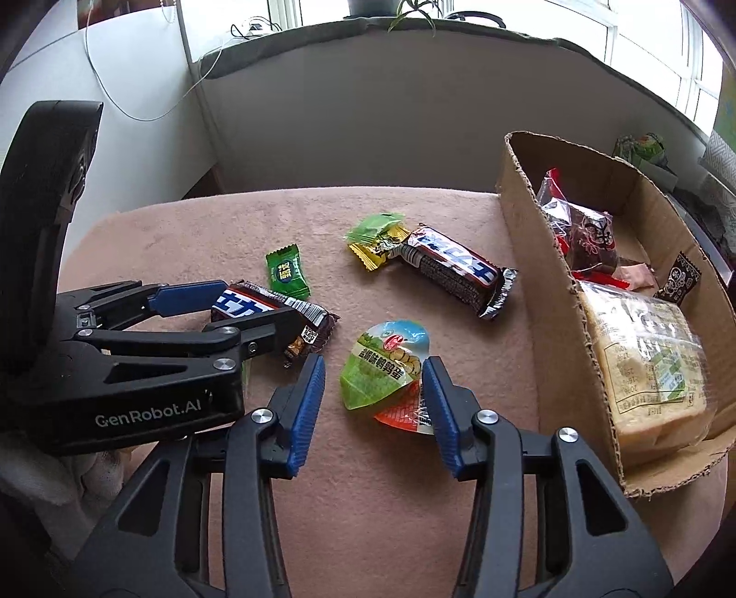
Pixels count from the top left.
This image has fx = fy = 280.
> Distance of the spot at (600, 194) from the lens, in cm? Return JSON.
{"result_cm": 20.5}
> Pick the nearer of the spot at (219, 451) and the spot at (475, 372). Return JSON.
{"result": "spot at (219, 451)"}
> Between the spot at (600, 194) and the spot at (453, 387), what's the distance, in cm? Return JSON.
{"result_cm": 26.8}
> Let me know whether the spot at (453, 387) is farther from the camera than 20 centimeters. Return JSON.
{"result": false}
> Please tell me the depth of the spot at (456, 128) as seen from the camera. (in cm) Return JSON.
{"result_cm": 55.4}
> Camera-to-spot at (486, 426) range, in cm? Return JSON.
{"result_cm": 7.0}
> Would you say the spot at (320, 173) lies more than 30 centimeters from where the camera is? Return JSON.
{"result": true}
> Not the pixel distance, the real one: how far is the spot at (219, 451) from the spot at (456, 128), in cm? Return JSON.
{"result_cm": 68.9}
